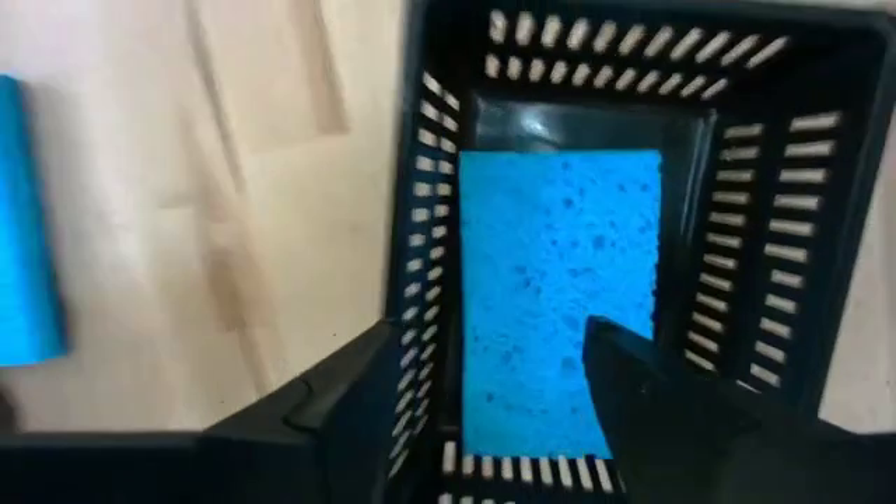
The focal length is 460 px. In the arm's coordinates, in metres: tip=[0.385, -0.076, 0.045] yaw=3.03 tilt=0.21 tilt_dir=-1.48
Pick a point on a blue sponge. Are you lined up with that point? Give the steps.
Blue sponge: pixel (562, 293)
Where the gripper would land: (488, 298)
Gap right in the image ≈ 0.024 m
Gap up in the image ≈ 0.001 m
Image right, in the arm's axes = (cos(yaw), sin(yaw)) = (cos(3.03), sin(3.03)) = (-0.994, 0.111)
Image up, in the arm's axes = (-sin(yaw), cos(yaw)) = (-0.111, -0.994)
Move = gap right × image right + gap up × image up = 0.024 × (-0.994, 0.111) + 0.001 × (-0.111, -0.994) = (-0.024, 0.002) m
Goal = tip + move = (0.385, -0.076) + (-0.024, 0.002) = (0.361, -0.074) m
Length of the move = √((-0.024)² + 0.002²) = 0.024 m
Lined up (within 0.02 m)? 0.024 ≥ 0.02, so no
